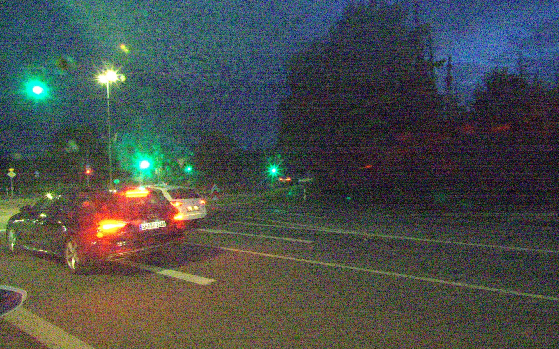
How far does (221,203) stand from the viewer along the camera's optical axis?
21095mm

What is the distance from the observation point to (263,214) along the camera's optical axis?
13638mm

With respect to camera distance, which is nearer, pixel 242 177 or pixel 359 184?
pixel 359 184

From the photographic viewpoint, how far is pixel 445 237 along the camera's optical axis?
7.89 metres

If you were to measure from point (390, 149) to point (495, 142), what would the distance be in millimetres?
5226

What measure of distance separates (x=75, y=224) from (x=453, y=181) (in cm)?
1673

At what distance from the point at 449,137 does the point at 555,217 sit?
6.75m

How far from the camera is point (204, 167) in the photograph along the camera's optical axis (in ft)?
194

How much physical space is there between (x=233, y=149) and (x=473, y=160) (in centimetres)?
6027

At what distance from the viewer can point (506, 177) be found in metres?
14.1

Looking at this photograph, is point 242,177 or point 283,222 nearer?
point 283,222

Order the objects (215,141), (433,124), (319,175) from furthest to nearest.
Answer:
(215,141) > (319,175) > (433,124)

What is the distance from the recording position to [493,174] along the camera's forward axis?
52.6 ft

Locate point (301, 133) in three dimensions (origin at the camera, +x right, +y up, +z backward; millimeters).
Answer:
(1780, 3674, -23369)

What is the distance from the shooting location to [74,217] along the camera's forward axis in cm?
484

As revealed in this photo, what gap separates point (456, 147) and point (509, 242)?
32.7ft

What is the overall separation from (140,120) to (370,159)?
49.9 ft

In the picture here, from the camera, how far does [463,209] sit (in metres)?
14.3

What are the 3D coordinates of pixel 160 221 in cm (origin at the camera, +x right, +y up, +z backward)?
(-212, -72, -510)

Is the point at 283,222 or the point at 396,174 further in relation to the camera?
the point at 396,174

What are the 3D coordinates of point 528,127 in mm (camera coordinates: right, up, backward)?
(12779, 2575, -14696)

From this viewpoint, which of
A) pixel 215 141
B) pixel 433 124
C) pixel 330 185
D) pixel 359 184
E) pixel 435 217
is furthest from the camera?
pixel 215 141

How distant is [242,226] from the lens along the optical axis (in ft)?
32.8
